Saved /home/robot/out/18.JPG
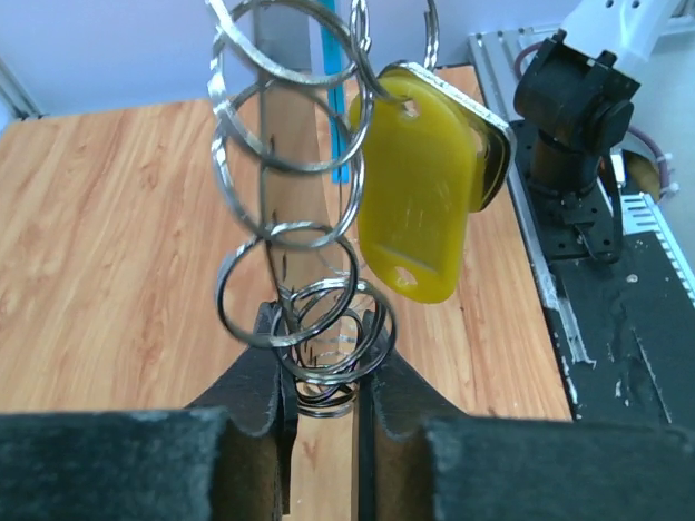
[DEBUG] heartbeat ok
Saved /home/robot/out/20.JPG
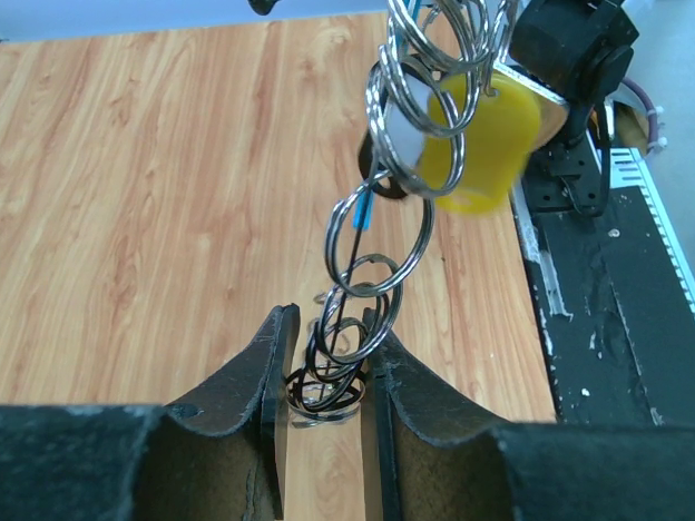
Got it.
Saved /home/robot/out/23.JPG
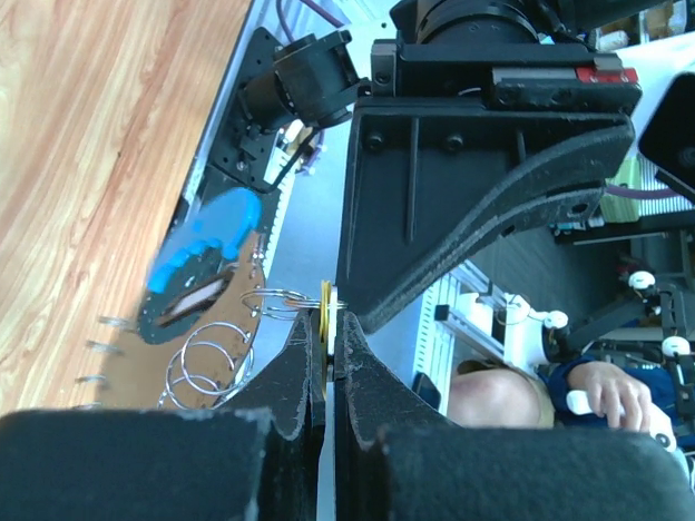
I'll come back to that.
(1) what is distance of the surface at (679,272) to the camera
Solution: 4.366 m
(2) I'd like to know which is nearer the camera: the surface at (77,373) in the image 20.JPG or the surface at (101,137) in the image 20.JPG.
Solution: the surface at (77,373) in the image 20.JPG
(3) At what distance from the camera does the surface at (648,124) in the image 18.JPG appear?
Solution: 0.553 m
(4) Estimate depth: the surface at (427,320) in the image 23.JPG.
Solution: 0.831 m
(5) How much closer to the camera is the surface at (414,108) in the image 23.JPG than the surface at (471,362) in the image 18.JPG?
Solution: 0.230 m
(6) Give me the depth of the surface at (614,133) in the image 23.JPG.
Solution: 0.169 m
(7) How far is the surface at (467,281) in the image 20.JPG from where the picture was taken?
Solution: 0.422 m
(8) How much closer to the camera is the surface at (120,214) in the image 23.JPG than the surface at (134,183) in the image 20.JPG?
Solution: 0.078 m
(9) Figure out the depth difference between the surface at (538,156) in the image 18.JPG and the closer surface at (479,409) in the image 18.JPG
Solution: 0.088 m
